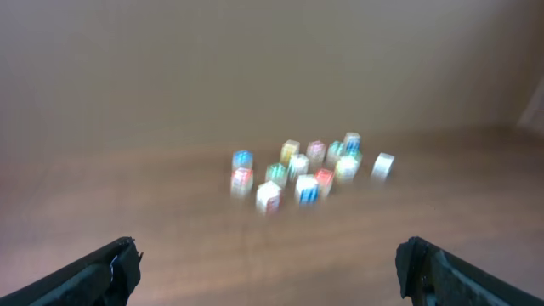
The point at x=222, y=96 — depth? Reply in plain English.
I'd say 60.6 centimeters.
closer to camera: the point at x=439, y=227 or the point at x=300, y=277? Reply in plain English.
The point at x=300, y=277 is the nearer one.
how far is it the point at x=439, y=227 to the point at x=222, y=96
Reply in plain English.
Straight line: 48.3 centimeters.
If I'm looking through this camera, how far away is the point at x=312, y=254? Reply in plain English.
Its depth is about 38.8 centimeters.
How far away does the point at x=91, y=246 sit from the point where this was shot? Reply in plain English.
38.0 centimeters, roughly.
Tell me the distance from the viewpoint to the point at x=215, y=268. Reply in plain English.
Roughly 36.1 centimeters.
